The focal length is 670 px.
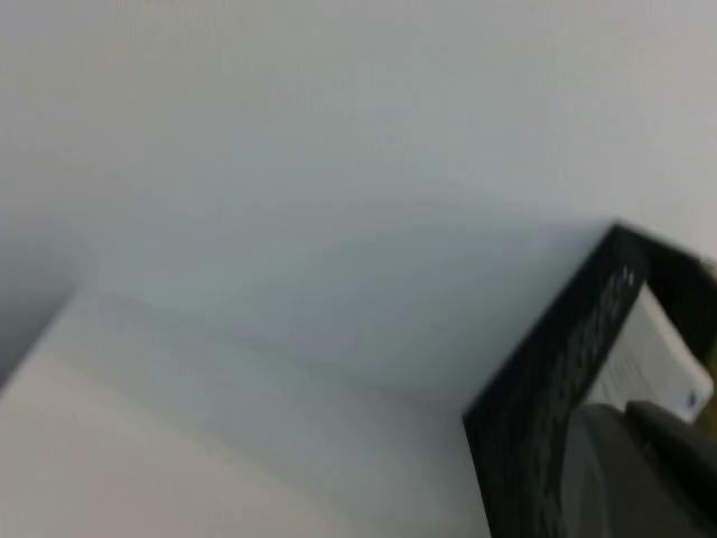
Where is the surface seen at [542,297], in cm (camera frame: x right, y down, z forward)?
(17.7, 1.8, 63.6)

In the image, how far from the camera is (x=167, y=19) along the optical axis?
484 millimetres

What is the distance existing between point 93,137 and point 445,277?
31.6 cm

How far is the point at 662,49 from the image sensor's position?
0.534 metres

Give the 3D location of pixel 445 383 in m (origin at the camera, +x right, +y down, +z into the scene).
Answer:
(0.091, 0.107, 0.680)

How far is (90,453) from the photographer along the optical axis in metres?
0.453

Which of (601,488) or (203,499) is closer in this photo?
(601,488)

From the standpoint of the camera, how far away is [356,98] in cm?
52.4

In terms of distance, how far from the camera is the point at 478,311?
25.12 inches

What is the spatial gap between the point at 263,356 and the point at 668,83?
0.415m

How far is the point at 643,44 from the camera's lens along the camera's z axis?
1.740 feet

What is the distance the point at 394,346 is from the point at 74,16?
382 millimetres

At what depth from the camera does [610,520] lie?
0.258 ft

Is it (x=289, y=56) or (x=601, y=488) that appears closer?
(x=601, y=488)

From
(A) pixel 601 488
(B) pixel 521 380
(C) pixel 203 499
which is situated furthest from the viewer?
(B) pixel 521 380

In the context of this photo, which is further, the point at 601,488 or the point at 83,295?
the point at 83,295

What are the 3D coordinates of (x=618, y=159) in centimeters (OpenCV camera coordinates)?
(22.3, -10.0, 57.5)

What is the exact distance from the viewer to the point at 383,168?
55.5cm

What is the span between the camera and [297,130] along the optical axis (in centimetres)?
53.2

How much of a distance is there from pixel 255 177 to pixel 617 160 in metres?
0.304

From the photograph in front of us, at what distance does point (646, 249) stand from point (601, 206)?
0.177 ft

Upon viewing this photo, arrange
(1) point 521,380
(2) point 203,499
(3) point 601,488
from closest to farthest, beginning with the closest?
1. (3) point 601,488
2. (2) point 203,499
3. (1) point 521,380

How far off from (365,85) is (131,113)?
17.8 centimetres
